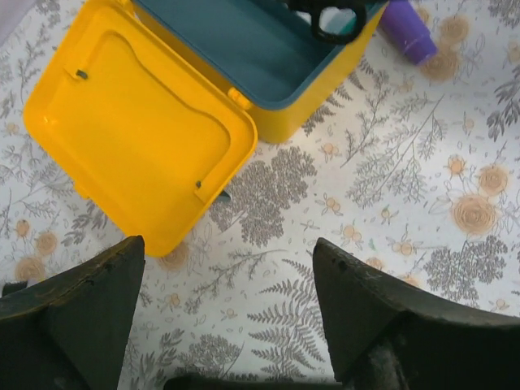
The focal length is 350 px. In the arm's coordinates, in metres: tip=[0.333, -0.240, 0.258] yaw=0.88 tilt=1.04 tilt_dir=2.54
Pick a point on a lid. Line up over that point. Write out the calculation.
Lid: at (146, 134)
Where the gripper would land: (260, 250)
Offset right in the picture ≈ -0.105 m
Offset up in the picture ≈ 0.111 m
Picture right, in the arm's axes = (cos(yaw), sin(yaw)) = (cos(0.88), sin(0.88)) = (0.637, 0.771)
Picture up, in the arm's axes = (-sin(yaw), cos(yaw)) = (-0.771, 0.637)
Move = offset right · picture right + offset up · picture up = -0.105 · (0.637, 0.771) + 0.111 · (-0.771, 0.637) = (-0.152, -0.010) m
Target = tip + move = (0.333, -0.240) + (-0.152, -0.010) = (0.181, -0.250) m
Distance to move = √((-0.152)² + (-0.010)²) = 0.152 m
Lined up before the move (within 0.02 m)? 0.152 ≥ 0.02, so no
